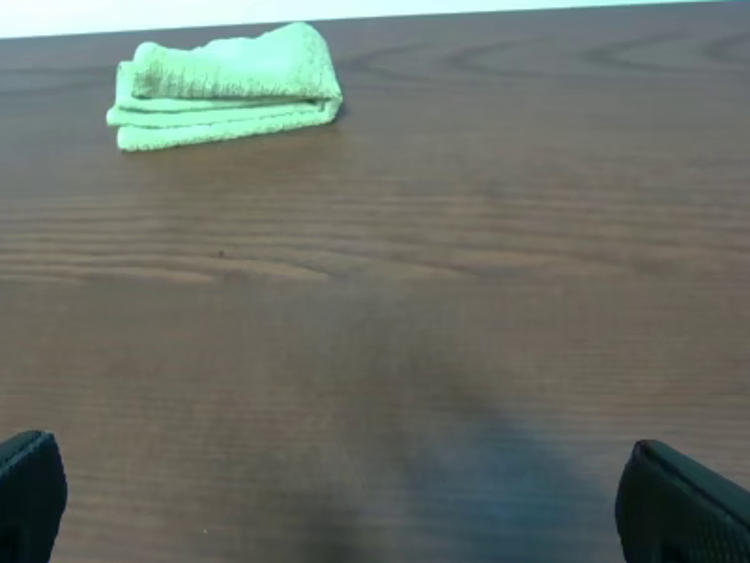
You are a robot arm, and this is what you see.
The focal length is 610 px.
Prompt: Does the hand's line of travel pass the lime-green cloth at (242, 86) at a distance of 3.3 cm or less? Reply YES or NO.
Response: NO

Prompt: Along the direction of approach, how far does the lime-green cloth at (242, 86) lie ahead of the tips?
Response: 14.0 in

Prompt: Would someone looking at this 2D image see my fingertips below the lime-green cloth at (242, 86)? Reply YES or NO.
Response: YES

